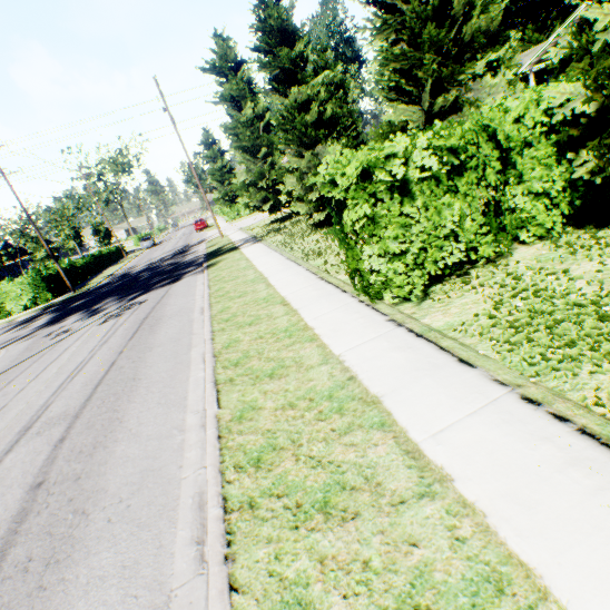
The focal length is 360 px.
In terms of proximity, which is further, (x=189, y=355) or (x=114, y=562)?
(x=189, y=355)

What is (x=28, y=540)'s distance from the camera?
4.28 meters

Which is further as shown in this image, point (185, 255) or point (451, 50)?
point (185, 255)

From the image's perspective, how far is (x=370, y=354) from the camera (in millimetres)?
5194

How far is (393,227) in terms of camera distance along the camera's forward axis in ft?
19.3

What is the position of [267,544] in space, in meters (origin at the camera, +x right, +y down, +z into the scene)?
(-0.31, 2.00, 3.02)

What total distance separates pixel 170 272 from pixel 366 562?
2110cm

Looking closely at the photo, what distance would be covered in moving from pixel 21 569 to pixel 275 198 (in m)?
22.7

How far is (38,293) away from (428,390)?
3229cm

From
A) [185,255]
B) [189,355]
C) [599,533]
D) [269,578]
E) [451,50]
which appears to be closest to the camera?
[599,533]

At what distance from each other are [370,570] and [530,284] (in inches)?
195

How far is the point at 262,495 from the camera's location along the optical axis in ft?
11.5

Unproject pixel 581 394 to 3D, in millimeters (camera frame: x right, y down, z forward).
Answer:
(2616, 846, 3283)

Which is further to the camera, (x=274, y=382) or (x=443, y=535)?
(x=274, y=382)

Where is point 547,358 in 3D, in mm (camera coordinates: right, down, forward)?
(2734, 608, 3928)

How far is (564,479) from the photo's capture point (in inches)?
104

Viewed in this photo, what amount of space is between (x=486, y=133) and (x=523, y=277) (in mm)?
2636

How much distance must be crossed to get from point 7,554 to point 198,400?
8.85 ft

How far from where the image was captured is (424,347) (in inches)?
191

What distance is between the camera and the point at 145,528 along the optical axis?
3832mm

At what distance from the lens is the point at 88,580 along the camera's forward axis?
3483mm

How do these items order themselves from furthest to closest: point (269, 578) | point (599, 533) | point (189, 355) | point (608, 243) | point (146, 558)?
point (189, 355)
point (608, 243)
point (146, 558)
point (269, 578)
point (599, 533)

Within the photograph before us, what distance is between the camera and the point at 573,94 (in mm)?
5507
